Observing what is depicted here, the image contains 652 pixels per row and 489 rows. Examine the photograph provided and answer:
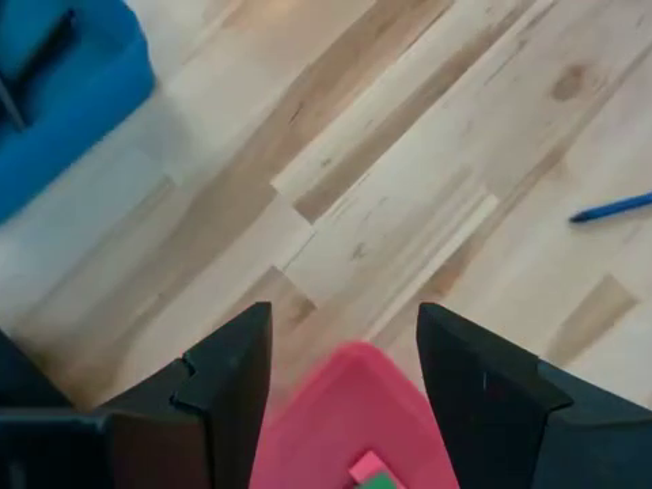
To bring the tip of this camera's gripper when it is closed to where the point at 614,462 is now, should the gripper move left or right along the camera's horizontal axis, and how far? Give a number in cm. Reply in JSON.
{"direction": "right", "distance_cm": 2.6}

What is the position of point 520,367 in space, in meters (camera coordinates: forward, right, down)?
(0.074, 0.032, 0.020)

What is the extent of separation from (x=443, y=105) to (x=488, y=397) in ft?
0.999

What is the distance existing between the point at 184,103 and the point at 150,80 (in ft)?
0.092

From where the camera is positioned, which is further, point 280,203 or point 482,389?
point 280,203

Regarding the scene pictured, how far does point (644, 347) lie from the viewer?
1.090 feet

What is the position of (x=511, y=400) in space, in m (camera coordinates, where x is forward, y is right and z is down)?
(0.068, 0.029, 0.024)

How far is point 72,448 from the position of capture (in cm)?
3.4

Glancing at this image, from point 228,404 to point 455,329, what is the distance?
4.8 cm

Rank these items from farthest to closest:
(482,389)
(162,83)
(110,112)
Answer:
(162,83)
(110,112)
(482,389)

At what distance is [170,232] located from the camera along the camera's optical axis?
1.030ft

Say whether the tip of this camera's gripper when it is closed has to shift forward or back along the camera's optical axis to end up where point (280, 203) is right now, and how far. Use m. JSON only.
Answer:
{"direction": "forward", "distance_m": 0.213}

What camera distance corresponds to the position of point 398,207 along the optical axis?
33.0 cm

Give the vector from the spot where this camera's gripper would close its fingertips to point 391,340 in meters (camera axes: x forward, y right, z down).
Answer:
(0.209, 0.041, 0.049)

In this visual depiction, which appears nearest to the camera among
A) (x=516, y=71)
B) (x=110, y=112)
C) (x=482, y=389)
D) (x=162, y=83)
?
(x=482, y=389)

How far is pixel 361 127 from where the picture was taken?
1.097ft

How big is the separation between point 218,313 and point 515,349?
10.11 inches

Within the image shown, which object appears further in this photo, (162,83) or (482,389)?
(162,83)

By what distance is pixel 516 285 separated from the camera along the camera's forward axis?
33.0cm

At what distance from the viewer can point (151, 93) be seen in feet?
1.062

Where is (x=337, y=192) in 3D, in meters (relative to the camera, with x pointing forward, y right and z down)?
(0.327, 0.008, -0.039)

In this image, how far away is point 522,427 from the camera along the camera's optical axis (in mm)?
66

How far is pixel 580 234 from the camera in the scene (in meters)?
0.338

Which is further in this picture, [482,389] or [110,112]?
[110,112]

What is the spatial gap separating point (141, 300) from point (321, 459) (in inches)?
6.61

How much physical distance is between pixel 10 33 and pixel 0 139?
81 mm

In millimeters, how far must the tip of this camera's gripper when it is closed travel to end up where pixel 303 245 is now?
213
